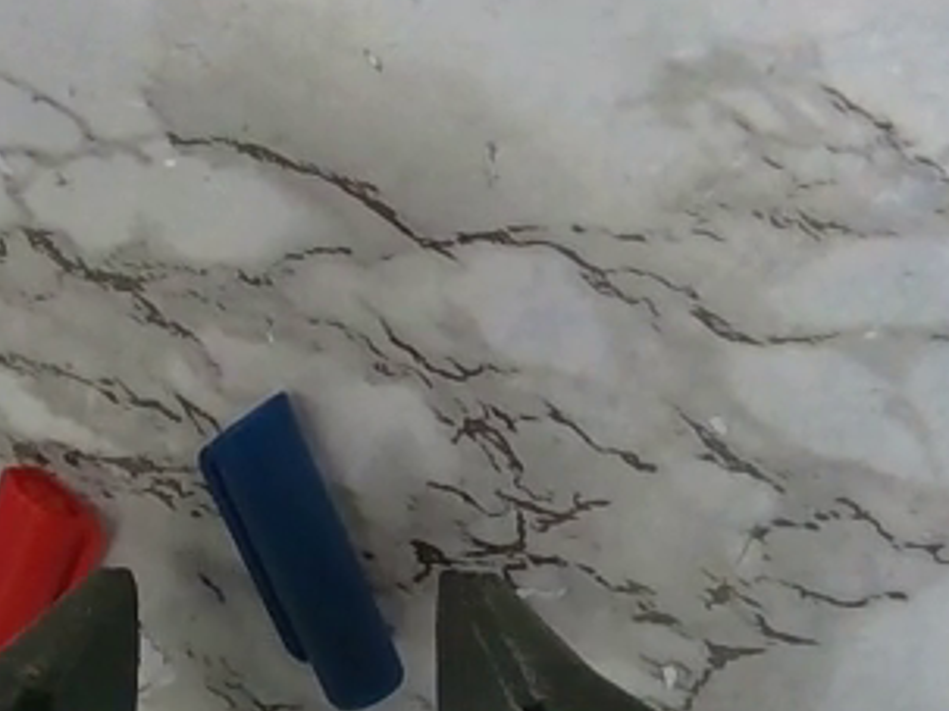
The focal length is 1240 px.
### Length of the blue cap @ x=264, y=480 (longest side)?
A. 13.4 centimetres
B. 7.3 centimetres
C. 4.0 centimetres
C. 4.0 centimetres

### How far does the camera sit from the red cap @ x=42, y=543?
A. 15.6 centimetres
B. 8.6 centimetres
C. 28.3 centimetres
A. 15.6 centimetres

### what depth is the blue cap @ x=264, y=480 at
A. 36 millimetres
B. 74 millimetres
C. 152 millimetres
C. 152 millimetres

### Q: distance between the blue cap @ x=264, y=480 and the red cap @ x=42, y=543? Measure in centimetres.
3.0 centimetres

